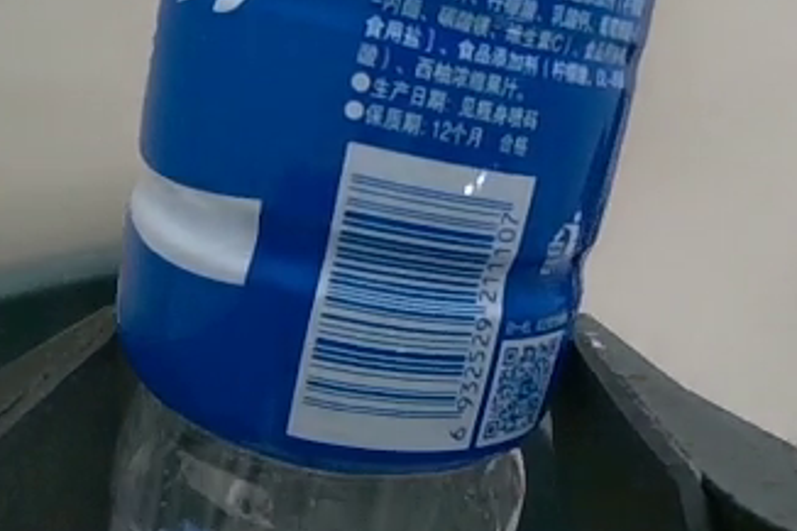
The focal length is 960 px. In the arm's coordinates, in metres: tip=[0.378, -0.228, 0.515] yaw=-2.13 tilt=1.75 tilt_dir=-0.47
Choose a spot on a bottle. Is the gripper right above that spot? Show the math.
Bottle: pixel (375, 192)
Going straight down, the gripper lands at: (343, 332)
Error right in the picture ≈ -0.014 m, ignoring height (the point only appears right of the landing spot because of the viewpoint)
Error up in the picture ≈ -0.021 m, ignoring height (the point only appears above the landing spot because of the viewpoint)
Picture right, in the arm's axes = (cos(yaw), sin(yaw)) = (cos(-2.13), sin(-2.13)) = (-0.531, -0.848)
Picture up, in the arm's axes = (-sin(yaw), cos(yaw)) = (0.848, -0.531)
Move = error right × picture right + error up × picture up = -0.014 × (-0.531, -0.848) + (-0.021) × (0.848, -0.531) = (-0.010, 0.023) m
Goal = tip + move = (0.378, -0.228) + (-0.010, 0.023) = (0.368, -0.205) m
Length of the move = √((-0.010)² + 0.023²) = 0.025 m
Lined up (within 0.02 m)? 0.025 ≥ 0.02, so no
